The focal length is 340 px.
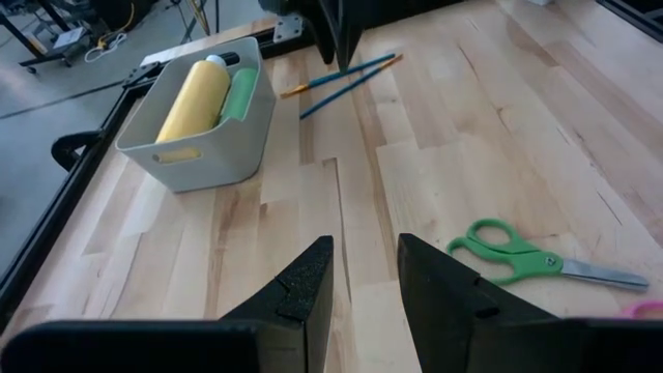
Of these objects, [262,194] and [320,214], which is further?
[262,194]

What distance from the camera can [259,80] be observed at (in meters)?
0.427

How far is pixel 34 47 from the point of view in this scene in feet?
12.512

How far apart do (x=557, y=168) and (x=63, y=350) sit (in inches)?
13.44

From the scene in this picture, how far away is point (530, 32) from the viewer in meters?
0.426

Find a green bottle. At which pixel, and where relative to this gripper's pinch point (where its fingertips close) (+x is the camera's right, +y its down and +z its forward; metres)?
(240, 92), offset (-0.126, -0.139, 0.304)

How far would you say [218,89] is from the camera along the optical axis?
0.408 meters

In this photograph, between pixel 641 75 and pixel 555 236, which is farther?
pixel 641 75

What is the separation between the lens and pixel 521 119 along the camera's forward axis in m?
0.337

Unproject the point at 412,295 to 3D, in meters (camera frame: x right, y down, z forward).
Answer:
(0.021, 0.028, 0.089)

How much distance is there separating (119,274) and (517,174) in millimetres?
404

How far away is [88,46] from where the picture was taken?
155.87 inches

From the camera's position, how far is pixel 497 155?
0.317 m

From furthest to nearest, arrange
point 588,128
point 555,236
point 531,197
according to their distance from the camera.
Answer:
point 588,128, point 531,197, point 555,236

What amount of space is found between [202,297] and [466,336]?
11.42 inches

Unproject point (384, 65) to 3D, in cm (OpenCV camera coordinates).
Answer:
(7.0, -17.2, 46.6)

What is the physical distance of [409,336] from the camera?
237 mm

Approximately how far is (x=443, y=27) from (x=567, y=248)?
0.371 metres

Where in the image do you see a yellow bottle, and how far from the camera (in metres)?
[195, 98], 0.380 metres
